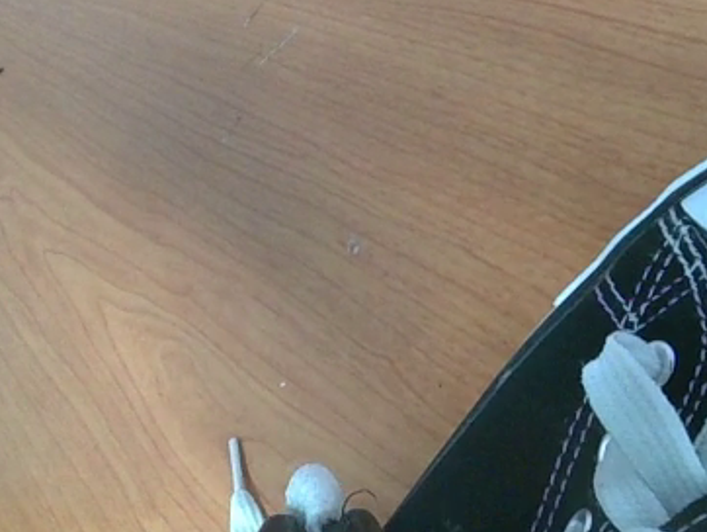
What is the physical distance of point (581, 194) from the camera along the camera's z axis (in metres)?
0.203

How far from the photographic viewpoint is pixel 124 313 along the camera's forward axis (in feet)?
1.023

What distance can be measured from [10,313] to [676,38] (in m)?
0.318

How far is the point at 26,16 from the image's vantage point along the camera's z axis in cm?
48.4

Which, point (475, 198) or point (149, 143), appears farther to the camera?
point (149, 143)

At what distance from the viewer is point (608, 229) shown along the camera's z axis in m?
0.195

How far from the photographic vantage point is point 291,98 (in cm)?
28.8

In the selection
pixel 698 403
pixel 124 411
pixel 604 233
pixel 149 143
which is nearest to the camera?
pixel 698 403

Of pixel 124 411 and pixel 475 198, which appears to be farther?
pixel 124 411

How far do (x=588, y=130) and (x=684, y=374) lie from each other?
3.60 inches

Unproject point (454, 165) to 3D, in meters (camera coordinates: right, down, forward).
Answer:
(0.030, -0.030, 0.231)

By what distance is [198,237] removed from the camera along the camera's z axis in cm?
29.8

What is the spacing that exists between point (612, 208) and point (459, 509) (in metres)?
0.085

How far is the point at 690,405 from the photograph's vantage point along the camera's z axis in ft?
0.428

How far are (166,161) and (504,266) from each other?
0.175m

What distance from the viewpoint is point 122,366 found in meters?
0.301

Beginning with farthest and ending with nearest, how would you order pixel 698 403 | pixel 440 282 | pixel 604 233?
1. pixel 440 282
2. pixel 604 233
3. pixel 698 403

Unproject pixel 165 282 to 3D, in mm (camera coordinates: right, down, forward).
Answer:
(-75, 7, 301)

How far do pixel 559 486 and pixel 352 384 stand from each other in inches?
3.46

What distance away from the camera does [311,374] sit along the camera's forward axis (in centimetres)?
24.0

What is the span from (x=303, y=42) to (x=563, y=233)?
142 mm

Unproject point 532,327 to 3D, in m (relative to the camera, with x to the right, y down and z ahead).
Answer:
(0.046, 0.016, 0.199)
